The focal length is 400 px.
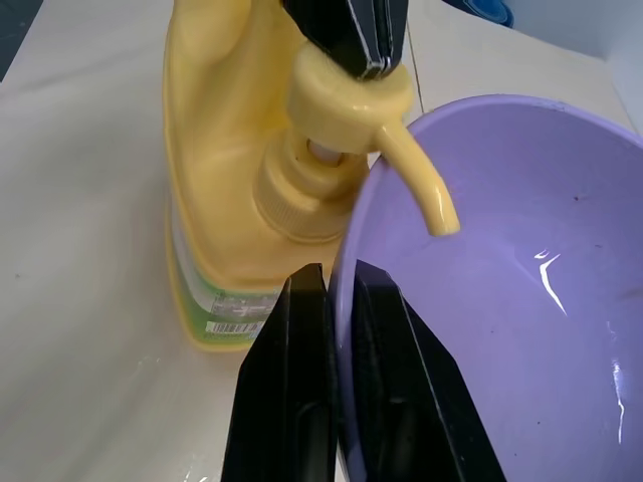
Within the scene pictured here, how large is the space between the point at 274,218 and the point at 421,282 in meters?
0.05

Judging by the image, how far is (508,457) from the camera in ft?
0.37

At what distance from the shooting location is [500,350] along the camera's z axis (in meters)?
0.13

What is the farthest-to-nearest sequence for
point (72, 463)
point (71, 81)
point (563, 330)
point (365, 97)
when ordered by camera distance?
point (71, 81) → point (72, 463) → point (563, 330) → point (365, 97)

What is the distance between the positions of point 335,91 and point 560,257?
10.8cm

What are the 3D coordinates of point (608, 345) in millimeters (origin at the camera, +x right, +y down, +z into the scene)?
(102, 37, 137)

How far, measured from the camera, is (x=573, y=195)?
0.417 ft

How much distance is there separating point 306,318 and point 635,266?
0.13 meters

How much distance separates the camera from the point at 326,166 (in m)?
0.10

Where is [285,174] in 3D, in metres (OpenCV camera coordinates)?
(-0.008, -0.018, 0.111)

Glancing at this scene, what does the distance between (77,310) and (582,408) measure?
235 mm

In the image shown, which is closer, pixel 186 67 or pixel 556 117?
pixel 556 117

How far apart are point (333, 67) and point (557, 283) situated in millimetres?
113

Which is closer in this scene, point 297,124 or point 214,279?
point 297,124

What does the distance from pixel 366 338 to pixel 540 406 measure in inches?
3.62

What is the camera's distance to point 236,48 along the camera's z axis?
13.2 centimetres

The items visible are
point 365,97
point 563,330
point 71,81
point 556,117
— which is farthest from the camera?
point 71,81

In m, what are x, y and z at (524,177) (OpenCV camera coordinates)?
(0.065, -0.020, 0.123)

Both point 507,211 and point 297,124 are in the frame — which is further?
point 507,211

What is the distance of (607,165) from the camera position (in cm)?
11.6

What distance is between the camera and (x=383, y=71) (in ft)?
0.28

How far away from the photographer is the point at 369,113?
81 mm

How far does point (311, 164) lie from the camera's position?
4.14 inches
